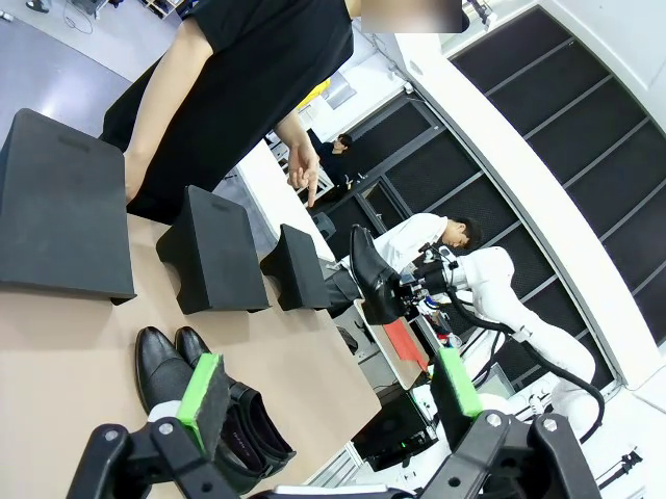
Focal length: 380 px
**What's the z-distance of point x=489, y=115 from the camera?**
Estimated at 4168 millimeters.

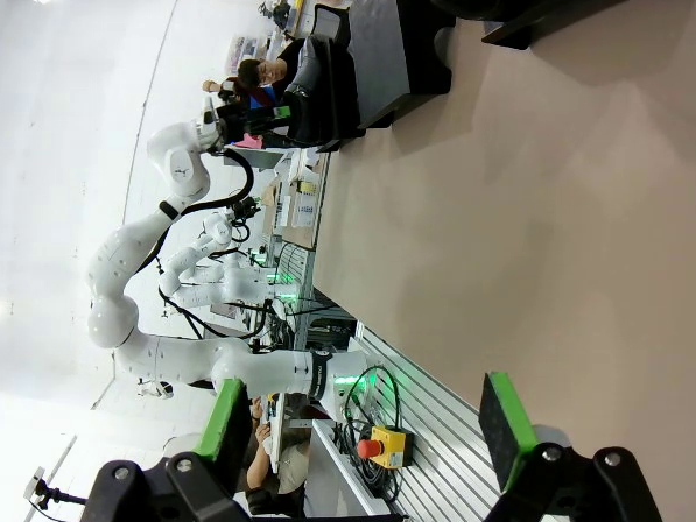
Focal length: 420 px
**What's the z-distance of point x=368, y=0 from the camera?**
Estimated at 625 millimeters.

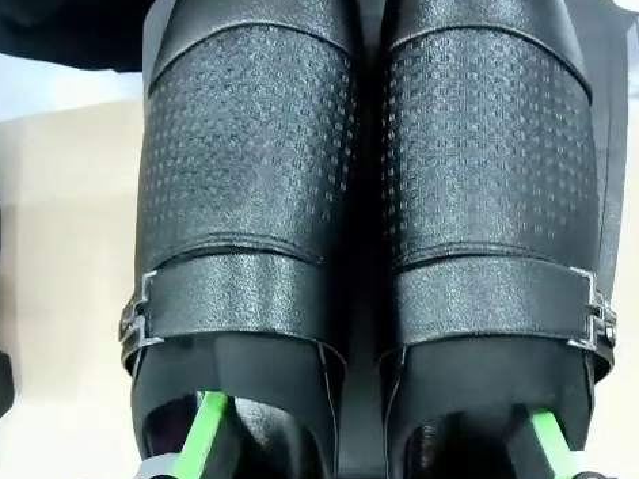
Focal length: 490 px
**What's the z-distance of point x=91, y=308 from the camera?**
Estimated at 319 millimeters.

